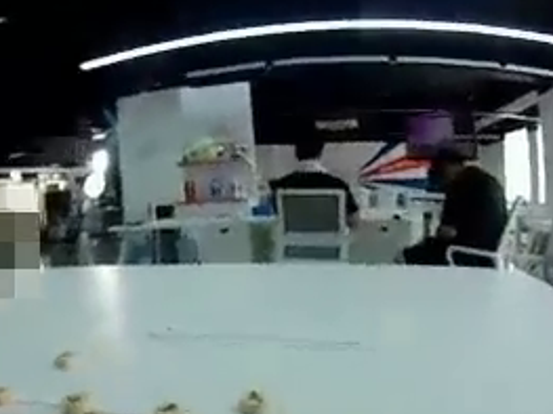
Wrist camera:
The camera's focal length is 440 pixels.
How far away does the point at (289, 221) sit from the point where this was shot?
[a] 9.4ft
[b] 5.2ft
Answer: a
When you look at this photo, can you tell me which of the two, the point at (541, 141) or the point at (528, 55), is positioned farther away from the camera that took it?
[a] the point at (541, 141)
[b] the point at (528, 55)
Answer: a
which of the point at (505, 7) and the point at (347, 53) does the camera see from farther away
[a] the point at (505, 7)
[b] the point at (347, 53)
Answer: b
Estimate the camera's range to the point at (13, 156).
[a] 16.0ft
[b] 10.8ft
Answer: a
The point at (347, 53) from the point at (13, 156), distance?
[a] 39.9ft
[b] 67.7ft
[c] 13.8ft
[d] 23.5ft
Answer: c
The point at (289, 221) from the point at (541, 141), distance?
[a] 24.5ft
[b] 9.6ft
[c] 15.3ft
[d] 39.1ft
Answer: c
